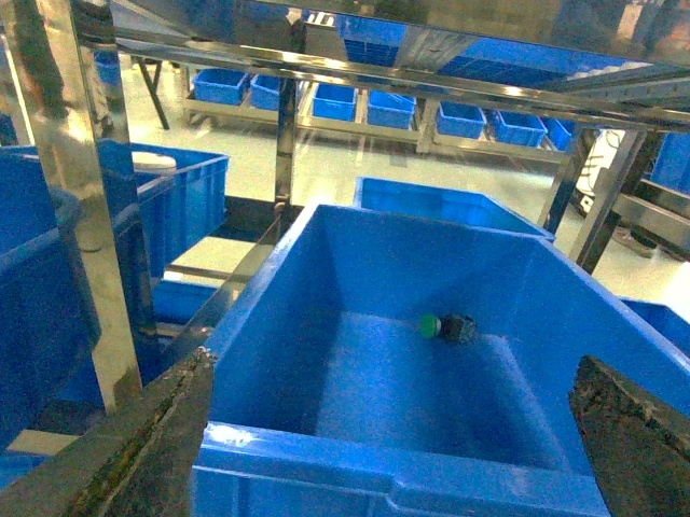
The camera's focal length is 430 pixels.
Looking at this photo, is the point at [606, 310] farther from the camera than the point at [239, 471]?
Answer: Yes.
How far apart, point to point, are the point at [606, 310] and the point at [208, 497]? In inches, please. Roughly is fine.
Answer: Roughly 16 inches in a straight line.
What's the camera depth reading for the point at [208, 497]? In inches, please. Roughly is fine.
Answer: About 9 inches from the camera.
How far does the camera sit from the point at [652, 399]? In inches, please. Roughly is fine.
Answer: I'd estimate 3 inches.
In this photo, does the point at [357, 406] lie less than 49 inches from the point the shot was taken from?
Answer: Yes.
